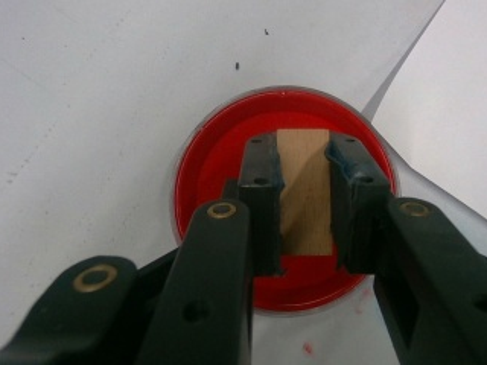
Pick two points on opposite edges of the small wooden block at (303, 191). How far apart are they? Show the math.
Physical span ≈ 3.9 cm
Opposite edges: (302, 130), (306, 255)
Span in the image = √((306 - 302)² + (255 - 130)²) = 125 px
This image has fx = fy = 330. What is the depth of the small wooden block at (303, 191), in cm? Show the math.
Distance from the camera = focal length · physical span / span in the image = 330 · 3.9 / 125 = 10.3 cm
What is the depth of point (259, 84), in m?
0.130
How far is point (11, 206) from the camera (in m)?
0.127
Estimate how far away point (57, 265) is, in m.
0.125
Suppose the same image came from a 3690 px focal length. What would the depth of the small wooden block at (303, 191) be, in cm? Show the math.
Distance from the camera = focal length · physical span / span in the image = 3690 · 3.9 / 125 = 115.1 cm
